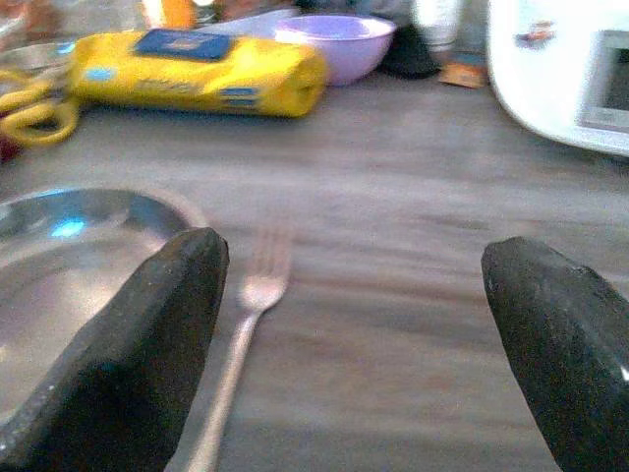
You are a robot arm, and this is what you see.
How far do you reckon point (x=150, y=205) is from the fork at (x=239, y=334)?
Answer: About 9.7 centimetres.
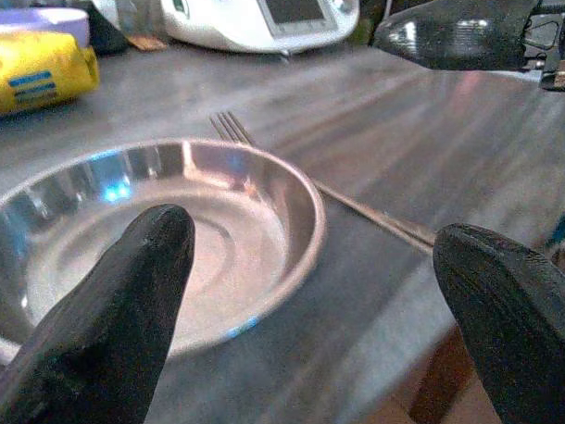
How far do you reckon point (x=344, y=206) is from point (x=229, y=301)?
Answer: About 10.1 centimetres.
